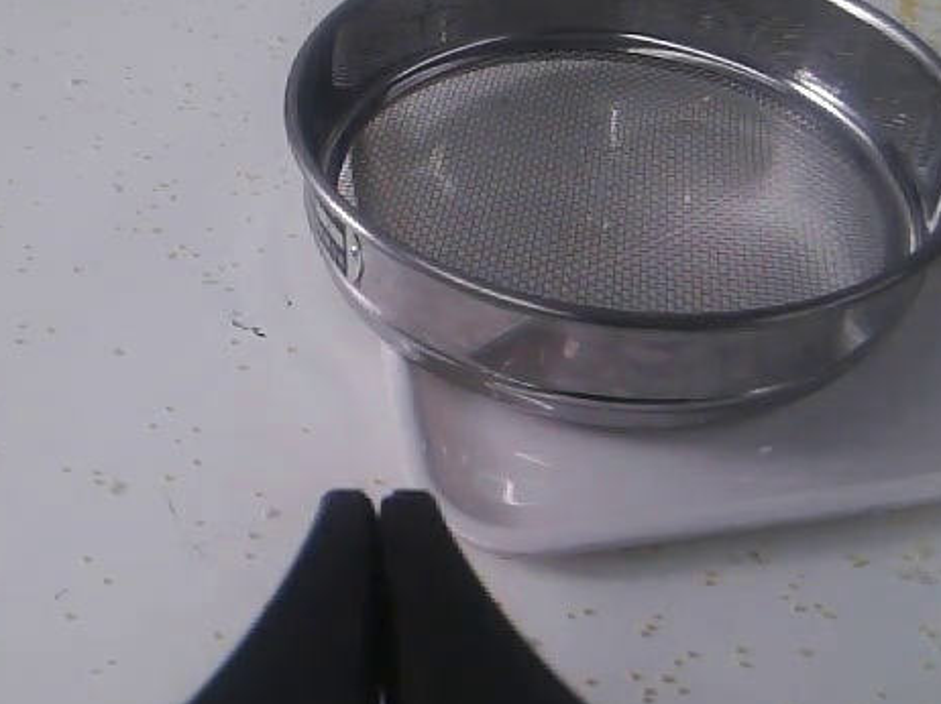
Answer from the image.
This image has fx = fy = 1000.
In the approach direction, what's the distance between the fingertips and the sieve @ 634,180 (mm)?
242
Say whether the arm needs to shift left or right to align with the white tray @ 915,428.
right
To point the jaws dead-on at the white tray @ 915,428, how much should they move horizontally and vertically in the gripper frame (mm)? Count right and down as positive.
(+153, +62)
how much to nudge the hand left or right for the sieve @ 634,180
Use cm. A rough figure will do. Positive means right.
+9
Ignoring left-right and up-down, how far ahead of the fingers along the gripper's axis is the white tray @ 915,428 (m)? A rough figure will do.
0.15
